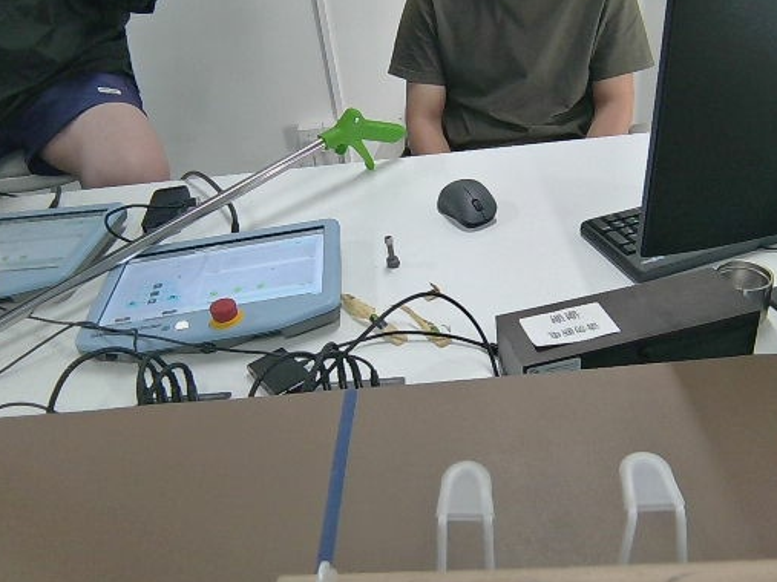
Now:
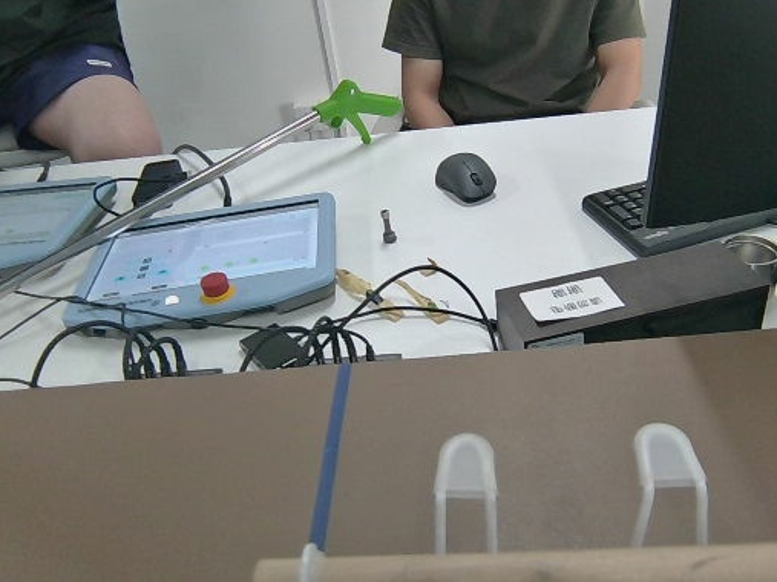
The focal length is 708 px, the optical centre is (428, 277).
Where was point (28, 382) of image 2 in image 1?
[44, 406]
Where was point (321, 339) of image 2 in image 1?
[327, 364]
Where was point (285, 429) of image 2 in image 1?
[293, 452]
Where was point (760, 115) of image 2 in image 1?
[748, 149]
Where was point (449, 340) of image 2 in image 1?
[451, 364]
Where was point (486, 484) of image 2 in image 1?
[484, 508]
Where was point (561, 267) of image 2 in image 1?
[560, 292]
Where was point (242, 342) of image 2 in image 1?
[250, 366]
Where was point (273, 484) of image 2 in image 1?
[282, 506]
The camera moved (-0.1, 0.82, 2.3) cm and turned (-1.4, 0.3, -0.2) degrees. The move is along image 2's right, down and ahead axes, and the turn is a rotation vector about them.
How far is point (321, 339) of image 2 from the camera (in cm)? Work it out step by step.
In image 1: (327, 364)
Lens distortion: small
Corrected for the turn = (327, 364) rotated by (1.4, -0.3, 0.2) degrees = (323, 346)
Shift in y = 346 - 339 = 7 px, too small to triangulate
Depth ≈ 72.2 cm
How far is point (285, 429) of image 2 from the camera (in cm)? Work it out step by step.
In image 1: (293, 452)
Lens distortion: small
Corrected for the turn = (293, 452) rotated by (1.4, -0.3, 0.2) degrees = (289, 433)
Shift in x = 289 - 285 = 4 px, too small to triangulate
Depth ≈ 48.7 cm
